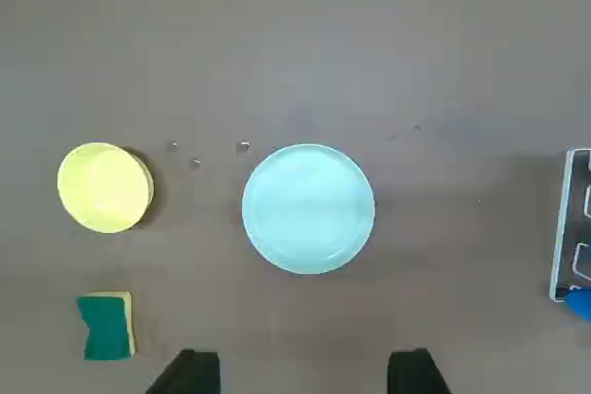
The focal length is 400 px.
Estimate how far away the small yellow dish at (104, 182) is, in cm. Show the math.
Actual span ≈ 11.6 cm
Edge pixels: (84, 226), (122, 148)
Apparent span = √((122 − 84)² + (226 − 148)²) = 87 px
Distance from the camera = focal length × actual span ÷ apparent span = 400 × 11.6 ÷ 87 = 53.3 cm
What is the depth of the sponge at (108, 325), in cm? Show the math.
Actual span ≈ 6.5 cm
Edge pixels: (88, 327), (131, 323)
Apparent span = √((131 − 88)² + (327 − 323)²) = 43 px
Distance from the camera = focal length × actual span ÷ apparent span = 400 × 6.5 ÷ 43 = 60.5 cm
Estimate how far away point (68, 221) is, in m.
0.574
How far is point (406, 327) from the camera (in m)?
0.615
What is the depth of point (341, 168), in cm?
55.2
